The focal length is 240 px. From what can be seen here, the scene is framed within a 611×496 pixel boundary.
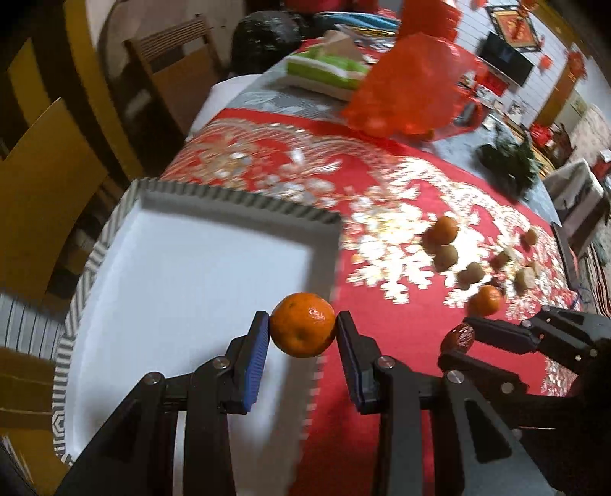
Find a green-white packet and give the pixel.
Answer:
[325,71]

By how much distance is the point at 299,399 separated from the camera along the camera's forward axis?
15.6 centimetres

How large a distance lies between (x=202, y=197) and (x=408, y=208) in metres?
0.224

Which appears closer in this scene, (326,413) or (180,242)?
(326,413)

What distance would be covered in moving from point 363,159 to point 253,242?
0.594 ft

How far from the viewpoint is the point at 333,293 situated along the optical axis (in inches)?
6.34

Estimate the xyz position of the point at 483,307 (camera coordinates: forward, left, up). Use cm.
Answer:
(18.7, -18.7, -5.3)

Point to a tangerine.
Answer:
[303,324]

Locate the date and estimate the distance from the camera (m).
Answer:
[457,338], 0.119 m

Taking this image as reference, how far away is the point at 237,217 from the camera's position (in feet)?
0.708

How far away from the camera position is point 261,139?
28.2 centimetres

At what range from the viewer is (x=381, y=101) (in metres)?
0.259

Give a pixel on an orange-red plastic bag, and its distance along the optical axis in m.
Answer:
(412, 84), 0.222 m

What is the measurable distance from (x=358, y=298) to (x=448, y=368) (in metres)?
0.104

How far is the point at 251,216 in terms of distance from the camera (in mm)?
214

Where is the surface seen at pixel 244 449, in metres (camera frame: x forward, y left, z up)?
(0.133, 0.045, -0.149)

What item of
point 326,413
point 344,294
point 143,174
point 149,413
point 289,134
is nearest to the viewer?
point 149,413

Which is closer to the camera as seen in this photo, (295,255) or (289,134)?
(295,255)

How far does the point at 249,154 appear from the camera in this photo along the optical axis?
0.267 meters

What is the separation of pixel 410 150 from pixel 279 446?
0.393 metres

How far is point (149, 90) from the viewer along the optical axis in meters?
0.411

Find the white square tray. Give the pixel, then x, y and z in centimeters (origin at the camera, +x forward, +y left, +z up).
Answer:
(183,275), at (19.2, 10.7, -1.6)
